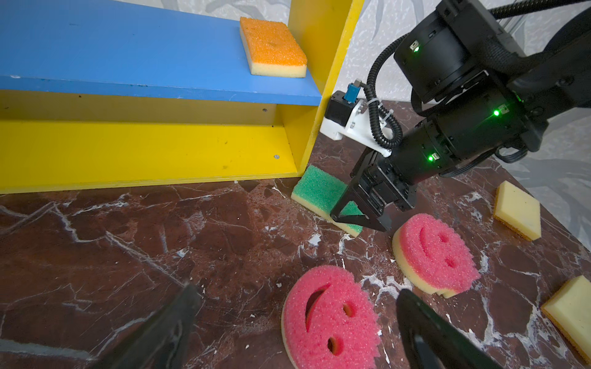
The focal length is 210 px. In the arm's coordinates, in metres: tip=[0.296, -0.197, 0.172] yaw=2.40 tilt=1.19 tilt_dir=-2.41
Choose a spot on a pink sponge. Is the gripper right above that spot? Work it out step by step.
Pink sponge: pixel (329, 319)
Going straight down, the gripper lands at: (256, 344)
Error right in the image ≈ 0.068 m
Error up in the image ≈ 0.016 m
Image right, in the arm's axes = (cos(yaw), sin(yaw)) = (cos(2.40), sin(2.40)) = (-0.737, 0.675)
Image up, in the arm's axes = (-sin(yaw), cos(yaw)) = (-0.675, -0.737)
Move = error right × image right + error up × image up = 0.068 × (-0.737, 0.675) + 0.016 × (-0.675, -0.737) = (-0.061, 0.034) m
Target = tip + move = (0.296, -0.197) + (-0.061, 0.034) = (0.235, -0.163) m
Distance to move = √((-0.061)² + 0.034²) = 0.070 m
Lined up (within 0.02 m)? 0.070 ≥ 0.02, so no
